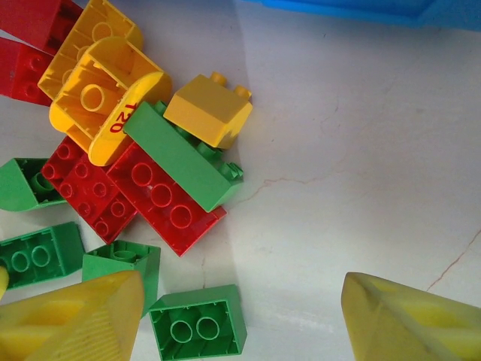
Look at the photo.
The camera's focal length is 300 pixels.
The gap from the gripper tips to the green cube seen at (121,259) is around 3.8 inches.
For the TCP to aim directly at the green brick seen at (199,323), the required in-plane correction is 0.9 inches left and 2.8 inches down.
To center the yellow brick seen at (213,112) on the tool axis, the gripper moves 0.6 inches left and 1.5 inches up.
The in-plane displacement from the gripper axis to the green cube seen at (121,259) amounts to 2.7 inches left and 1.6 inches down.
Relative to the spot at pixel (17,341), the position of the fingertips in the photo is higher.
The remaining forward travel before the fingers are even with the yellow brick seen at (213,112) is 2.9 inches.
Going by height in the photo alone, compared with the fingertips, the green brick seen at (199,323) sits lower.
